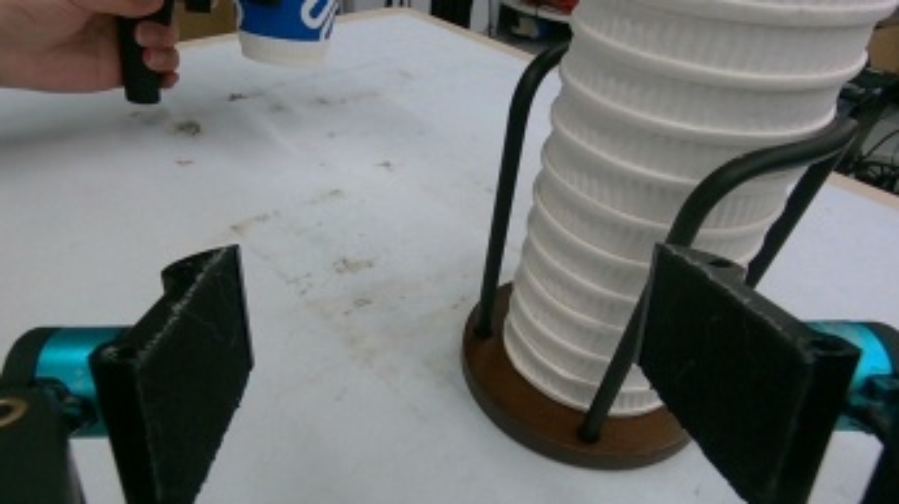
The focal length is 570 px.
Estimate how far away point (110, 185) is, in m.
0.35
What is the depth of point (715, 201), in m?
0.14
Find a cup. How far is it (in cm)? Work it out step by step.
Location: (287, 48)
Edge pixels: (240, 33), (328, 33)
Size in the image = 328 - 240 = 88 px
Physical size ≈ 5.5 cm
Distance = focal length × physical size / size in the image = 570 × 5.5 / 88 = 35.6 cm
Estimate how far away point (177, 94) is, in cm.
46.4
